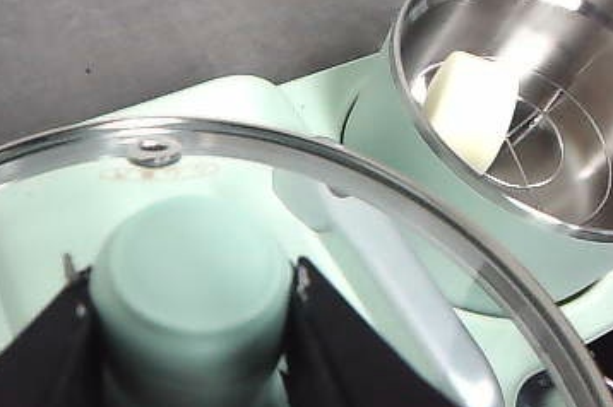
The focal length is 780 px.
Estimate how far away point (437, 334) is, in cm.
29.1
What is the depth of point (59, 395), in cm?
8.4
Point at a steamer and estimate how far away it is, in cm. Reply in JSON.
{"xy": [559, 94], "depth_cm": 42.3}
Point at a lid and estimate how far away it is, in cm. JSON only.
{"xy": [149, 327], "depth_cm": 9.6}
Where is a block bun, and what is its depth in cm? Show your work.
Location: (468, 108)
Edges: (428, 86), (509, 126)
Size in pixels = sqrt((509 - 428)**2 + (126 - 86)**2) = 90 px
Actual size ~ 4.1 cm
Depth = focal length * actual size / size in pixels = 780 * 4.1 / 90 = 35.5 cm
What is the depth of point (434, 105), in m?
0.37
